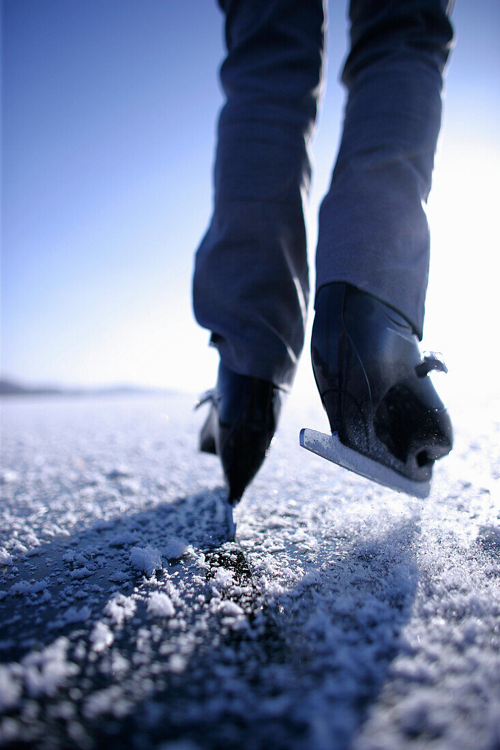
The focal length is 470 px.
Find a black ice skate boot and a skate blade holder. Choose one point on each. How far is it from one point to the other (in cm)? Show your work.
Black ice skate boot: at (375, 392), depth ≈ 50.9 cm
Skate blade holder: at (359, 463), depth ≈ 49.8 cm
Offset in the image plane ≈ 7.6 cm
Depth offset = 50.9 − 49.8 = 1.1 cm
Straight-line distance = √(offset in the image plane² + depth offset²) = √(7.6² + 1.1²) = 7.7 cm
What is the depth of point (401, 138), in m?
0.549
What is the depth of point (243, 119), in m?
0.618
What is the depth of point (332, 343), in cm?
51.1
